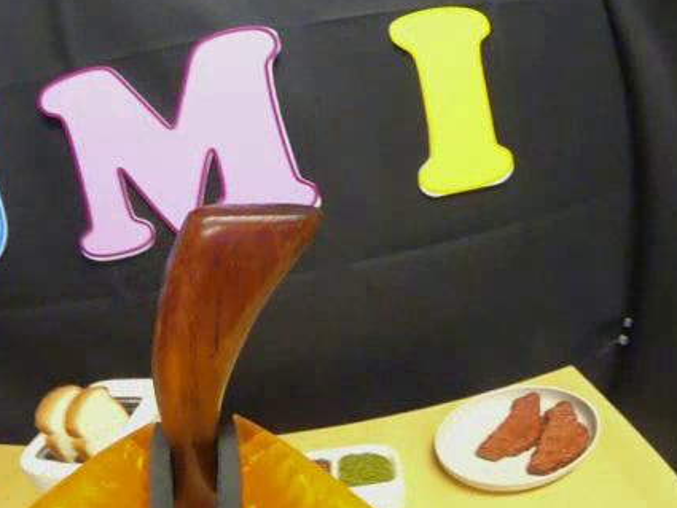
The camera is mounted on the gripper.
Can you tell how far the point at (443,75) is from the camera in mm?
=> Approx. 697mm.
Can you tell how far the point at (93,40) is from the camera in mm?
=> Approx. 593mm.
Can you tell how far the point at (416,131) is from the camera in mm?
=> Approx. 713mm.
Can you tell how far the point at (246,220) is from the camera in mm?
=> Approx. 99mm.
Can you tell how far the point at (107,171) is from the camera in mm?
=> Approx. 648mm.
Can you tell how far the point at (325,174) is from the camera in mm?
=> Approx. 702mm.
